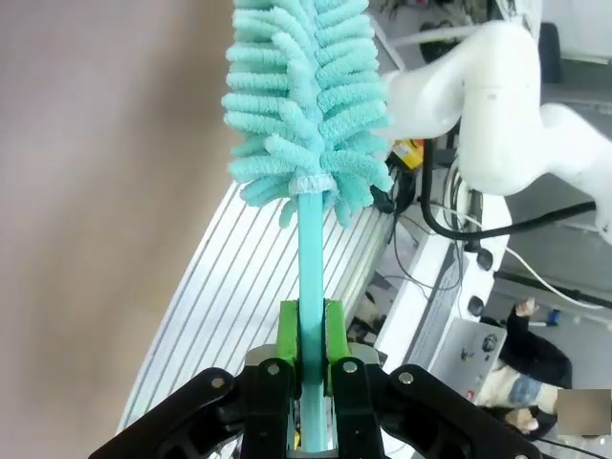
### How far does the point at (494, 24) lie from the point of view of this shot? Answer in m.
0.371

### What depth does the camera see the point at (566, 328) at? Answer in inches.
71.1

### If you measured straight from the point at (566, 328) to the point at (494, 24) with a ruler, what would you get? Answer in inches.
88.6

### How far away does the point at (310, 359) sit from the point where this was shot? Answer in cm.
12.9

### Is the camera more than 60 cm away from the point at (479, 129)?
Nope

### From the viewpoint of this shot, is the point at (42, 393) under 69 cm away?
Yep

